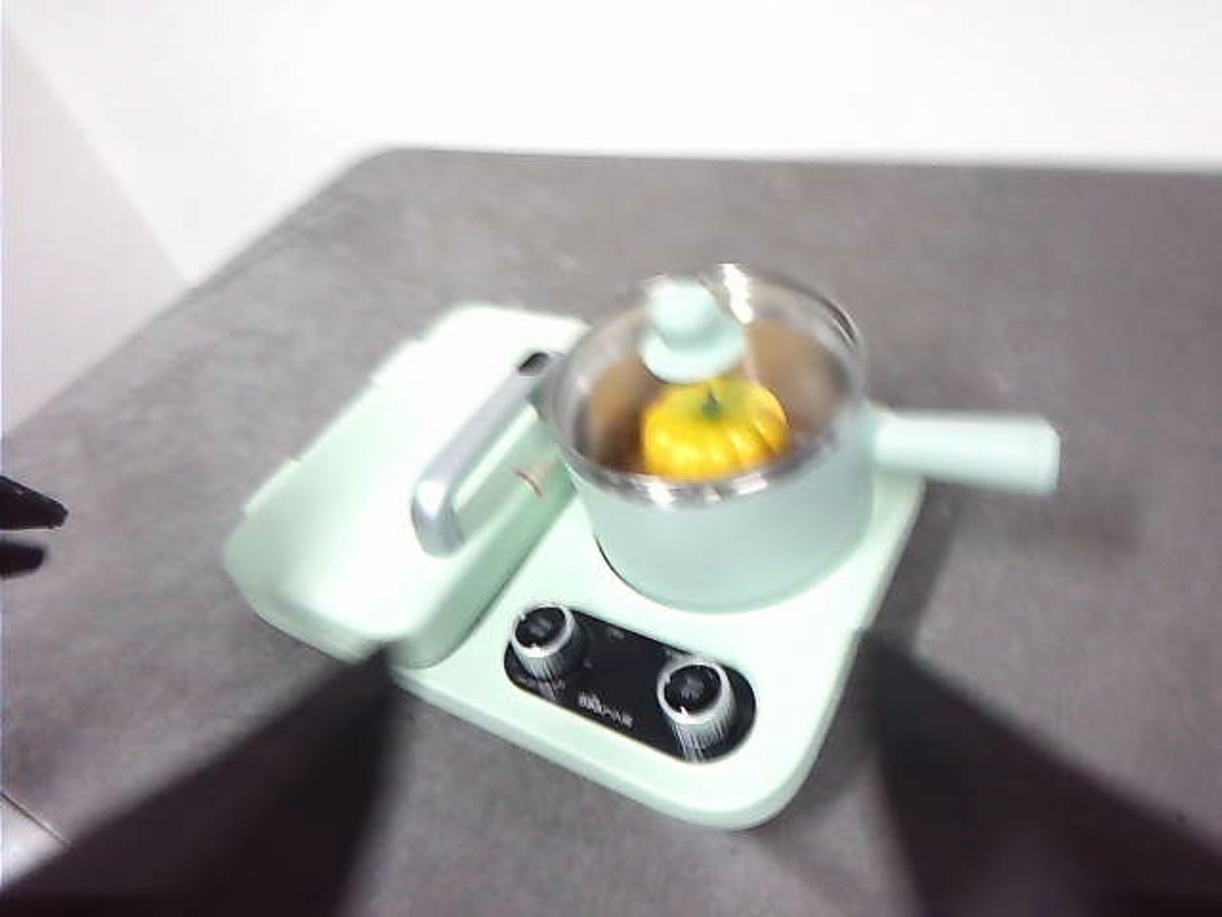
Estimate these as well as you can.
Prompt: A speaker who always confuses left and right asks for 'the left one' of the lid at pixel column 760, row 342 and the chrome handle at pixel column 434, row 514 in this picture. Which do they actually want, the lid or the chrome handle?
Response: the lid

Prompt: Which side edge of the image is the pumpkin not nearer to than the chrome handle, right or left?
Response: left

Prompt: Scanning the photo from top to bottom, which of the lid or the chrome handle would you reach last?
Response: the chrome handle

